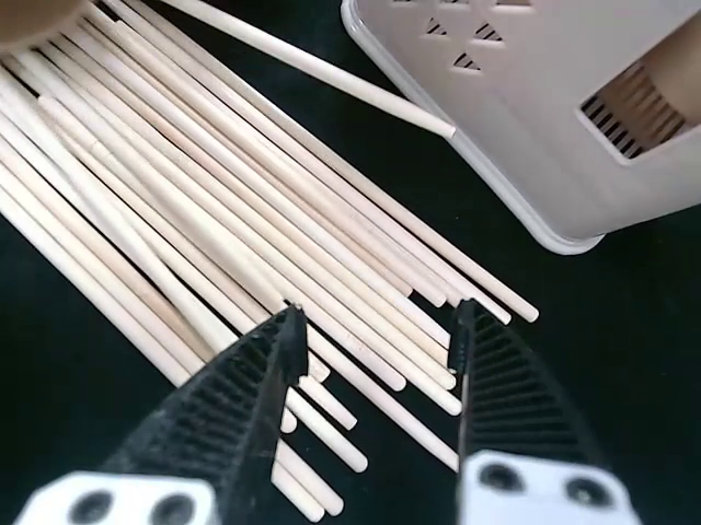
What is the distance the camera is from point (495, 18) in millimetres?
146

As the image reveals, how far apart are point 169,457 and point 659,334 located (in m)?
0.193

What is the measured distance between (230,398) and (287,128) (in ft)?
0.380

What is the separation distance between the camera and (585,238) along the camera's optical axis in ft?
0.651

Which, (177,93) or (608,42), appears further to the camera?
(177,93)

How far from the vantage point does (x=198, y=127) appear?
17.9cm

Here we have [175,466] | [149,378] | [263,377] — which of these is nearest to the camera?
[175,466]

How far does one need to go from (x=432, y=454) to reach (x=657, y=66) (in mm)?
136

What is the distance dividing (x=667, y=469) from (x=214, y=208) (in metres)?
0.196

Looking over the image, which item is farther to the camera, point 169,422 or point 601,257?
point 601,257

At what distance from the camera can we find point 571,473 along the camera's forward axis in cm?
7.9

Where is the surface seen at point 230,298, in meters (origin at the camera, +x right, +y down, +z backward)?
(-0.039, 0.014, -0.171)

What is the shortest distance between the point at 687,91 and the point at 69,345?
7.58 inches

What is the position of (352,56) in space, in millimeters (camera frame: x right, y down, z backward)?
(3, -81, -201)

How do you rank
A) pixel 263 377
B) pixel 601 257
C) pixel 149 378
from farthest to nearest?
pixel 601 257 > pixel 149 378 > pixel 263 377

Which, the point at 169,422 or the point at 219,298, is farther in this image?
the point at 219,298

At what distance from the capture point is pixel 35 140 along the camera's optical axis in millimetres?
170

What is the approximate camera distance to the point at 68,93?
0.176 m

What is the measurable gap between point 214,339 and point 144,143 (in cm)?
7.4

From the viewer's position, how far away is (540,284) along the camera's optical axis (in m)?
0.194

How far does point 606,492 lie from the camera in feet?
0.248

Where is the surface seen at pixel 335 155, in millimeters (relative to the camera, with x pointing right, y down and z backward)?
(-3, -38, -189)

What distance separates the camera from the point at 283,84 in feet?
0.630
